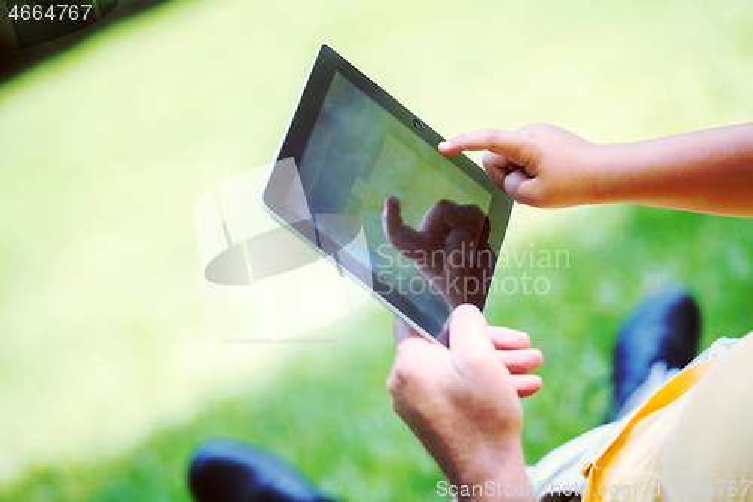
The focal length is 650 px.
For my lab report, what is the width of the black shoe @ (654, 341)? I need it in mm.

114 mm

Confirm or deny: the tablet computer is wider than 300 mm.

no

How far is the black shoe @ (654, 341) from me, looking through this camera? I need it in mm.

960 mm

Find the distance between the tablet computer and the camera. I need it in mm.

662 mm

How long is the tablet computer, as best you can tell? I need it in mm.

278 mm

Distance of the black shoe @ (654, 341) relative to the tablet computer @ (386, 199)? I need it in mm.

530 mm

